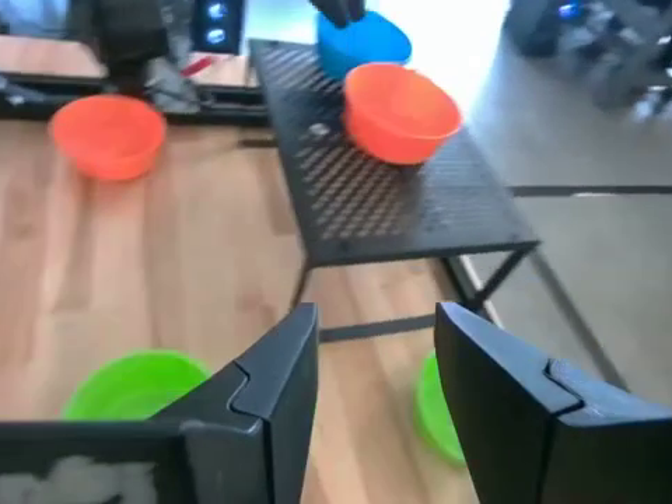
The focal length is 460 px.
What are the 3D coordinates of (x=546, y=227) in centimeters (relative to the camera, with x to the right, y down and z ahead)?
(97.6, -11.4, 208.4)

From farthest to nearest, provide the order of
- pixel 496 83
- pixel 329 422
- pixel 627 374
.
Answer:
pixel 496 83, pixel 627 374, pixel 329 422

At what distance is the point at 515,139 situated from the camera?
8.258ft

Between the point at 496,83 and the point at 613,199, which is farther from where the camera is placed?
the point at 496,83

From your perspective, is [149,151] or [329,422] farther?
[149,151]

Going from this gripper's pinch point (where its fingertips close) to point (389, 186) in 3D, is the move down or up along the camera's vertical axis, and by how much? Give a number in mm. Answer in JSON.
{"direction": "up", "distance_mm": 79}

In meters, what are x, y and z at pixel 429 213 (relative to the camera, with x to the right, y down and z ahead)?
(0.085, -0.035, 0.414)

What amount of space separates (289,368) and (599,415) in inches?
1.73

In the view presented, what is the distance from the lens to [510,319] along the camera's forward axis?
5.458 feet

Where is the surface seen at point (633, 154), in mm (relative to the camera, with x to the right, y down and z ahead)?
(1842, -602, 2755)

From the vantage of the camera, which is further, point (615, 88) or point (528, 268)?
point (615, 88)

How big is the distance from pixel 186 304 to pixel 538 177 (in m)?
2.264

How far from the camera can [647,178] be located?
261.0 centimetres

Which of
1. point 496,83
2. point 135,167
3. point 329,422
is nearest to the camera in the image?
point 329,422

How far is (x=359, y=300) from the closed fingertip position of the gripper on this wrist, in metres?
0.418

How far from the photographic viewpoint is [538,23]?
125.74 inches

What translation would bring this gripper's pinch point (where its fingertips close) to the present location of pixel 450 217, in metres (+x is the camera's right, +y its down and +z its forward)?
(0.093, -0.049, 0.309)

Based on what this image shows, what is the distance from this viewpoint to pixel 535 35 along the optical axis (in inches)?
128.61

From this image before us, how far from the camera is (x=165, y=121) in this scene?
62.2 centimetres

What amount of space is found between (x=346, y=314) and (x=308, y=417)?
42.0cm

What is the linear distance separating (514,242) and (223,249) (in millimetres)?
312

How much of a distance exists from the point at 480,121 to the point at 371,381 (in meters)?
2.382

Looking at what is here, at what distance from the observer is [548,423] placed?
6.1 cm

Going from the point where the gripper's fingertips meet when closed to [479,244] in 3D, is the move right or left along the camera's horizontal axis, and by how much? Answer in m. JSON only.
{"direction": "right", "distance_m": 0.116}

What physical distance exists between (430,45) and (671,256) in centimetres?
193.0

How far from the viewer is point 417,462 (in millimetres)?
426

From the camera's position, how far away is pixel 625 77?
303.1 cm
